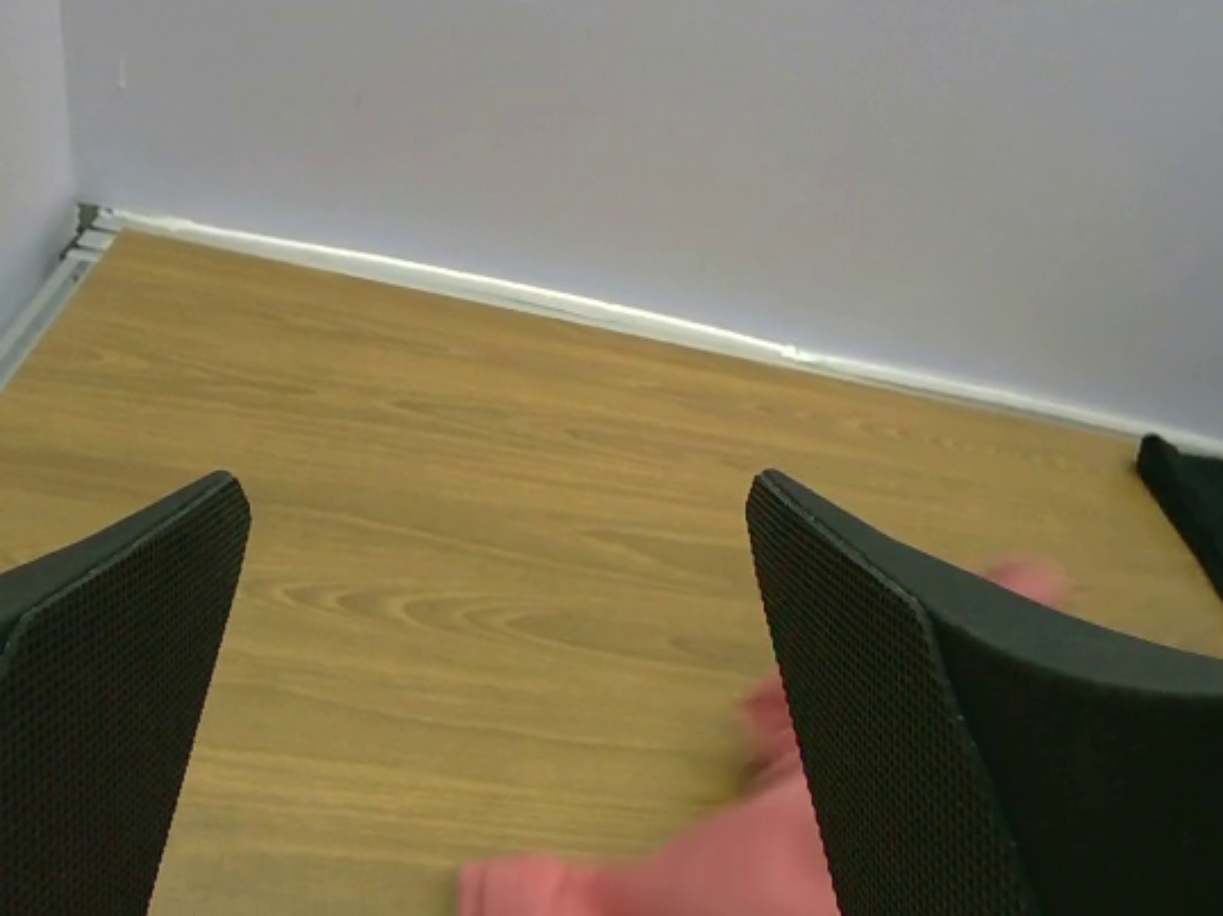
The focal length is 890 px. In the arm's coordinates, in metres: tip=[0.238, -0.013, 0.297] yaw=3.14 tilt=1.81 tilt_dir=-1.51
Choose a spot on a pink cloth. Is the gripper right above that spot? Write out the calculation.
Pink cloth: at (753, 860)
Spot straight below the gripper: below the picture
Offset right in the picture ≈ 0.168 m
Offset up in the picture ≈ 0.071 m
Picture right, in the arm's axes = (cos(yaw), sin(yaw)) = (cos(3.14), sin(3.14)) = (-1.000, 0.002)
Picture up, in the arm's axes = (-sin(yaw), cos(yaw)) = (-0.002, -1.000)
Move = offset right × picture right + offset up × picture up = 0.168 × (-1.000, 0.002) + 0.071 × (-0.002, -1.000) = (-0.168, -0.071) m
Target = tip + move = (0.238, -0.013) + (-0.168, -0.071) = (0.070, -0.084) m
Distance to move = √((-0.168)² + (-0.071)²) = 0.182 m
Lined up (within 0.02 m)? 0.182 ≥ 0.02, so no
